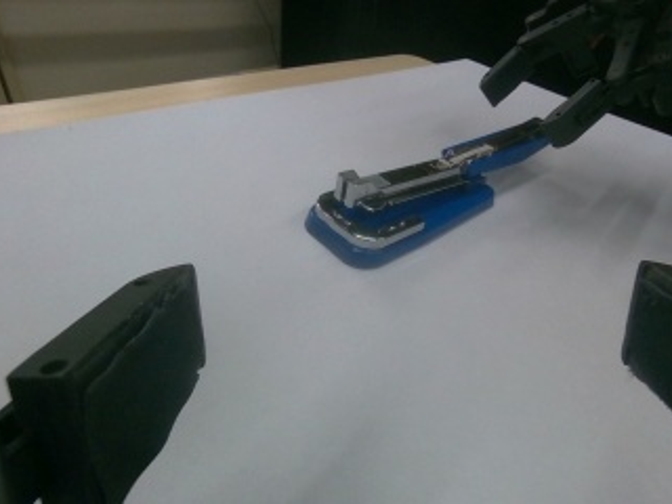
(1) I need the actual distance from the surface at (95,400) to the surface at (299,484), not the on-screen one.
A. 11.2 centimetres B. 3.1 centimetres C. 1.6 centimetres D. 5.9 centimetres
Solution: A.
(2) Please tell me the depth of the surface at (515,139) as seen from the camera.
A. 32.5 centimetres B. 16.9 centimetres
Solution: A.
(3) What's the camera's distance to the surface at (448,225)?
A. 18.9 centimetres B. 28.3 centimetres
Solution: B.
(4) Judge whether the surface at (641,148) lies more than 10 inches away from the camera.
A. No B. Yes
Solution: B.
